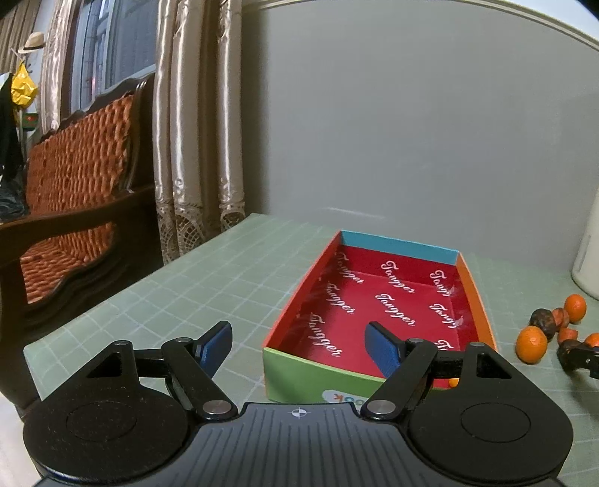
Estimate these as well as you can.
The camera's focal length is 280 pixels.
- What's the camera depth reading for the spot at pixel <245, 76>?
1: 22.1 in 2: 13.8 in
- 1
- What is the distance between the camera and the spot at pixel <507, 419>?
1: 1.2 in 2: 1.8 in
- 2
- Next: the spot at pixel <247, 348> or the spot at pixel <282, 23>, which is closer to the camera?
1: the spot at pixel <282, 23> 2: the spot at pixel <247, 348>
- 2
